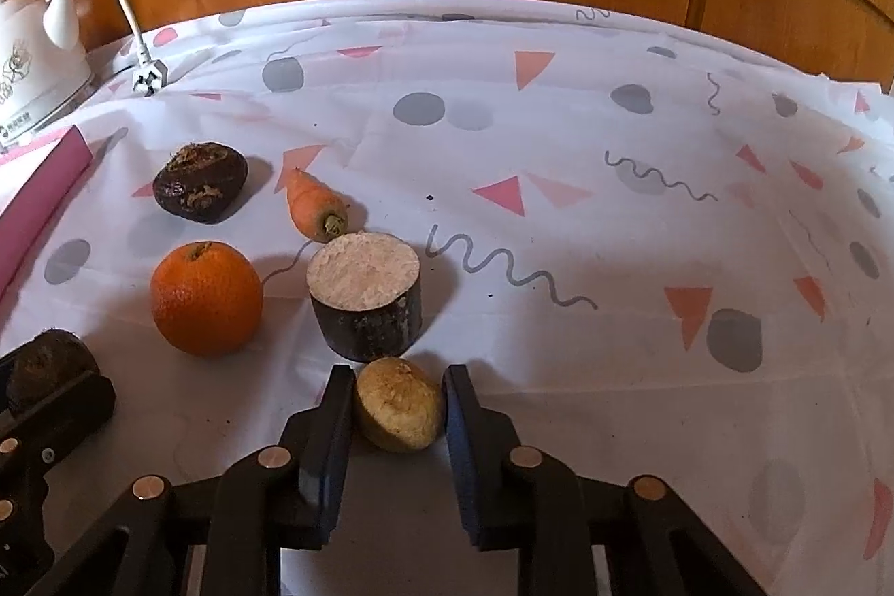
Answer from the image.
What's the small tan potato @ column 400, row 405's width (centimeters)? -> Roughly 2.3cm.
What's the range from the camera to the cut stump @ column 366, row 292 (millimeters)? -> Roughly 119mm.
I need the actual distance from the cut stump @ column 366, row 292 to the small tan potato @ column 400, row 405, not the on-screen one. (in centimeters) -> Roughly 3.4cm.
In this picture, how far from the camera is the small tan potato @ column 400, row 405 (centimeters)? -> Roughly 10.1cm.
